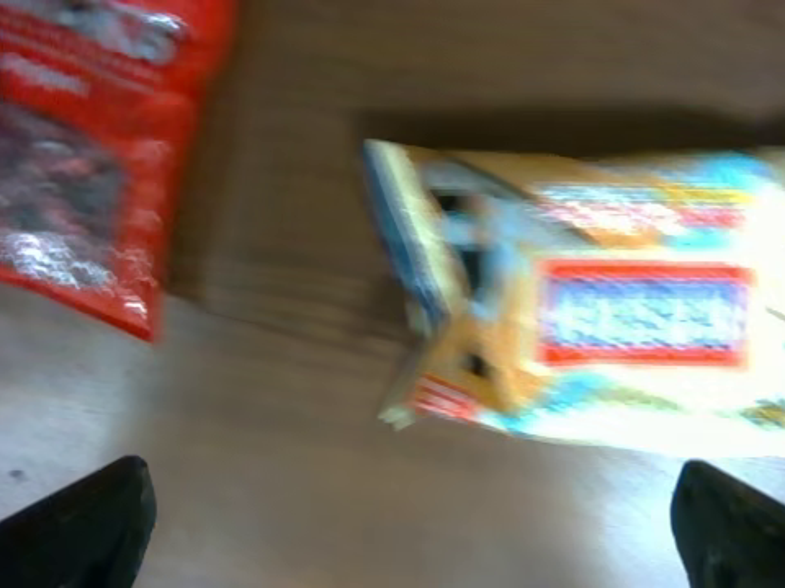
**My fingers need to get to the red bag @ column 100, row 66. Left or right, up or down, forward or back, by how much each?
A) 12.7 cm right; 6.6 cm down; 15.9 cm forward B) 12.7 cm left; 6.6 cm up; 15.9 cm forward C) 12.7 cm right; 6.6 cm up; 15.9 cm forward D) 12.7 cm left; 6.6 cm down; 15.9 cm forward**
B

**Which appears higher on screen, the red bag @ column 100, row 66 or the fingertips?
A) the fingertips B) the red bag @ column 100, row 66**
B

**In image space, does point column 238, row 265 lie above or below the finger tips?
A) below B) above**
B

